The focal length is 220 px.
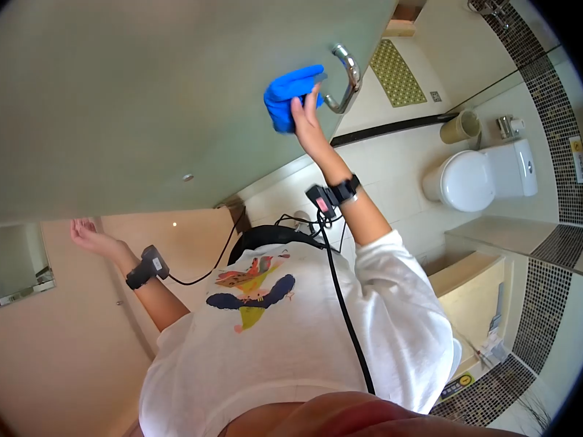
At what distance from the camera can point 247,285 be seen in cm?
30.6

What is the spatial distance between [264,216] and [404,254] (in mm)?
1030

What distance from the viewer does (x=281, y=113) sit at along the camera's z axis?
1.172ft

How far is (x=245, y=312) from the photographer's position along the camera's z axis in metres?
0.25

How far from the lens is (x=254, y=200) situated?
53.84 inches

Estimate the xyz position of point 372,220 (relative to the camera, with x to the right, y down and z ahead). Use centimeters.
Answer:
(14.8, 0.3, 38.9)

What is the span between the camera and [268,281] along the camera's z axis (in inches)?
11.79

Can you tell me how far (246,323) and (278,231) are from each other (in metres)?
0.33

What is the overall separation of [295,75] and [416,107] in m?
1.45

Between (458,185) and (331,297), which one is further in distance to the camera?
(458,185)

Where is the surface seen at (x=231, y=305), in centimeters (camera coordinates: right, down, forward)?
(-7.4, 10.8, 25.7)

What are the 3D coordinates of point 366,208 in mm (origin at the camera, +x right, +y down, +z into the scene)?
(135, -19, 386)

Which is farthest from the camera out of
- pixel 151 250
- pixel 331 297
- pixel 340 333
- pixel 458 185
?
pixel 458 185

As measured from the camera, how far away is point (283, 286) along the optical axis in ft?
0.91

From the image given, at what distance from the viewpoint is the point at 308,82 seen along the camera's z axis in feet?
1.04

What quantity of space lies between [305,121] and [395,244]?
263 mm

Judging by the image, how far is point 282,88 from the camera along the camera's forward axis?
1.020 feet

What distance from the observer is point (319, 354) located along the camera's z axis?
7.12 inches

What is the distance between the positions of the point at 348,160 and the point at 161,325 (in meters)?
1.17

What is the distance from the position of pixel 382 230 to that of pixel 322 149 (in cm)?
18.2

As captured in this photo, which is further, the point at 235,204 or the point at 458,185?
the point at 235,204

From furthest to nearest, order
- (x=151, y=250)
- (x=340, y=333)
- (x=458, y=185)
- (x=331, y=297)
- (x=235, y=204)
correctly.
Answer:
(x=235, y=204), (x=458, y=185), (x=151, y=250), (x=331, y=297), (x=340, y=333)
